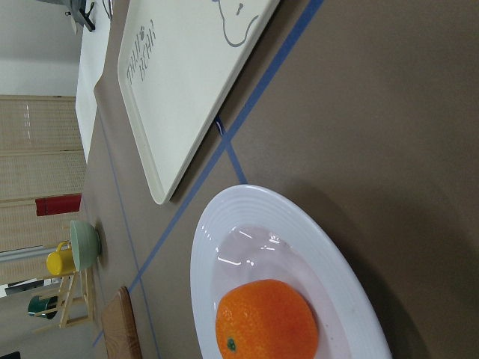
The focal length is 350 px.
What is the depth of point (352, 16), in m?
0.195
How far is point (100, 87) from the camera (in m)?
0.720
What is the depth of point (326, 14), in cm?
21.0
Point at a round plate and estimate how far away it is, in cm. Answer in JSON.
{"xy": [253, 235], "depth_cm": 25.5}
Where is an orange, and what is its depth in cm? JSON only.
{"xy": [265, 319], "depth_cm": 21.1}
